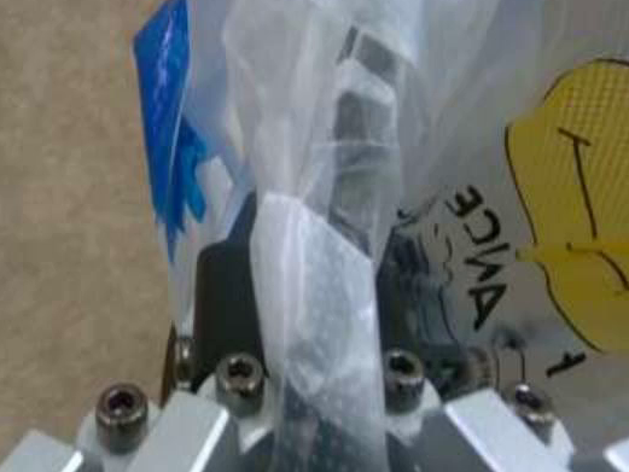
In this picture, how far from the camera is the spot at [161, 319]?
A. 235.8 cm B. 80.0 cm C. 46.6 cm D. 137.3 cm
C
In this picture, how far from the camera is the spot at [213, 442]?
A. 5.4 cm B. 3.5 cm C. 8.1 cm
C
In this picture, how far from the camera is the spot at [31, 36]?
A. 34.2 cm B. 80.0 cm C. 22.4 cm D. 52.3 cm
D
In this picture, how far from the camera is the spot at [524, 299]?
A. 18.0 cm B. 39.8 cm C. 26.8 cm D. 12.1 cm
C
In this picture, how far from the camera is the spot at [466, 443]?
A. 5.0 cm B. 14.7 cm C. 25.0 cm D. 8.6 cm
D
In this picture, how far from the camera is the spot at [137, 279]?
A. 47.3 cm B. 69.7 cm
A
